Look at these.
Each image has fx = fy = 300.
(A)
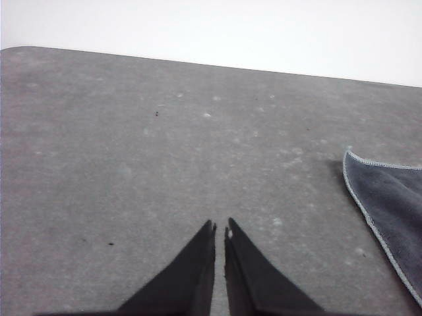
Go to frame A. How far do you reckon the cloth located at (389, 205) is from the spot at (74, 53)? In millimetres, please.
That's roughly 666mm.
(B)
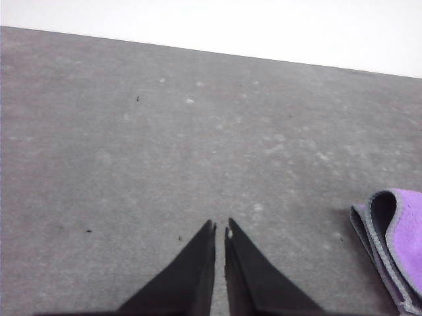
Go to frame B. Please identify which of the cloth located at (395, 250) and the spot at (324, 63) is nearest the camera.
That's the cloth located at (395, 250).
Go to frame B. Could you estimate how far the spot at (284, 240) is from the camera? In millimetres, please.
The spot at (284, 240) sits about 270mm away.
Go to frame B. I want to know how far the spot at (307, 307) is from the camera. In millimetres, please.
The spot at (307, 307) sits about 70mm away.
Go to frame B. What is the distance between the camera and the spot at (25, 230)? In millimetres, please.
I'd estimate 237mm.
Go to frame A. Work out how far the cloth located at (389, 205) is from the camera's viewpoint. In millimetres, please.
The depth is 337mm.
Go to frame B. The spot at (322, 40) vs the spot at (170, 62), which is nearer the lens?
That's the spot at (170, 62).
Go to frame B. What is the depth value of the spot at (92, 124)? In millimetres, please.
It's roughly 375mm from the lens.
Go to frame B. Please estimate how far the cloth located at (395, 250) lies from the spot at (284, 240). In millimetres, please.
Estimated: 91mm.
